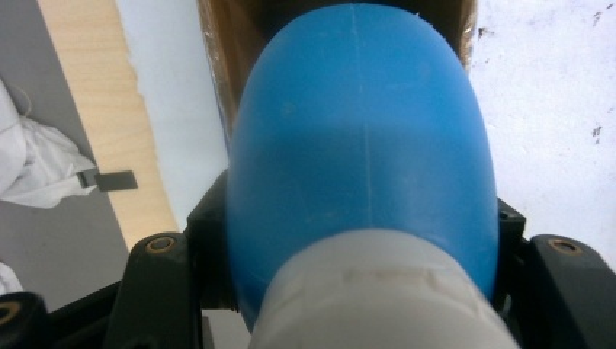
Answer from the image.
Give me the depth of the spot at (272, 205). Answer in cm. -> 7.0 cm
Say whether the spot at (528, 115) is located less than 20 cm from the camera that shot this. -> no
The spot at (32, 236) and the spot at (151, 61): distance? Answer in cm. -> 128.9 cm
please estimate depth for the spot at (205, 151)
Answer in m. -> 0.311 m
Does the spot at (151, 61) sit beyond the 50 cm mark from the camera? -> no
